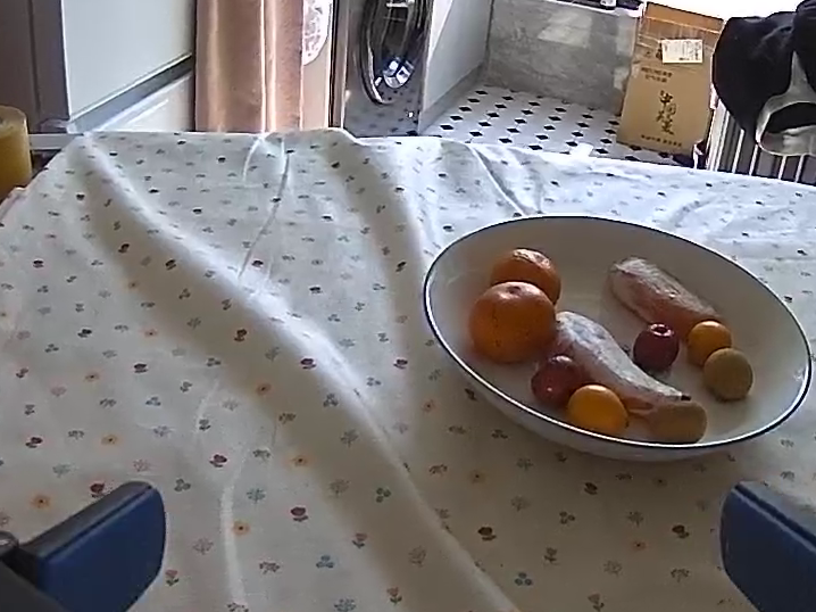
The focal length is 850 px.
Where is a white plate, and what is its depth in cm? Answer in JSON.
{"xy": [584, 245], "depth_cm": 51.8}
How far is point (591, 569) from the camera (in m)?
0.340
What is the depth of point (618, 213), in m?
0.630
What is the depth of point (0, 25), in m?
0.999
